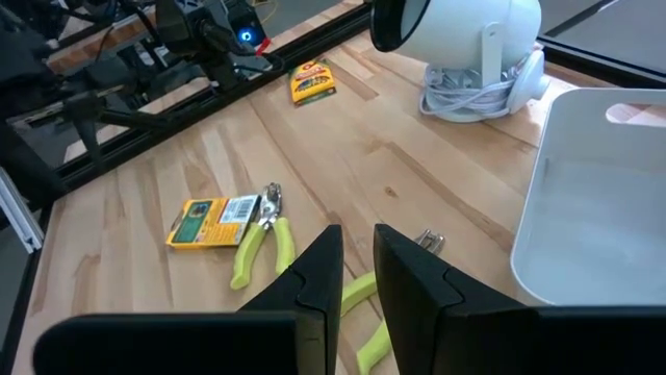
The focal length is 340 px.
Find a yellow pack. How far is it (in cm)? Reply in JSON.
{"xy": [310, 77], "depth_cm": 58.0}
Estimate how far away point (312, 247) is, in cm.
8.6
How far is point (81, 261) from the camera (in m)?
0.450
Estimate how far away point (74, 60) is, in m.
1.321
